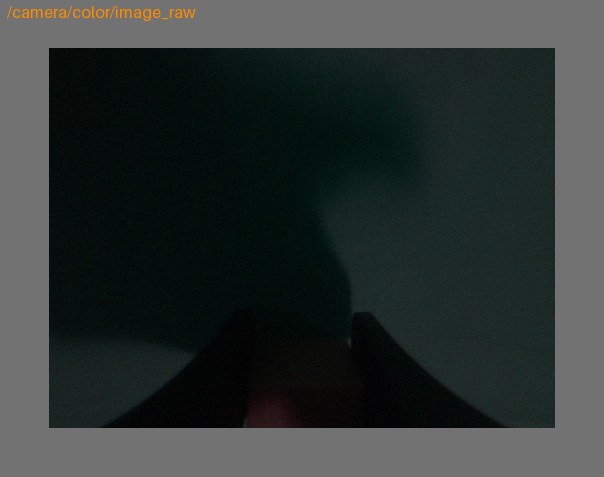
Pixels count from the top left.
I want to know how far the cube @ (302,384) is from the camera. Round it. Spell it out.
ten centimetres
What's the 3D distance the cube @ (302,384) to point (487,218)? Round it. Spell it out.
nine centimetres
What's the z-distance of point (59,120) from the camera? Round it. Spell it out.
eleven centimetres
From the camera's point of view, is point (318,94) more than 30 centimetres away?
nope
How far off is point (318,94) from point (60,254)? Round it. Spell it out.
nine centimetres
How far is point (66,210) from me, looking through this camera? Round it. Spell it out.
eleven centimetres
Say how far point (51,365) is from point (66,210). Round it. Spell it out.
five centimetres
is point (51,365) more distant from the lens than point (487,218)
nope
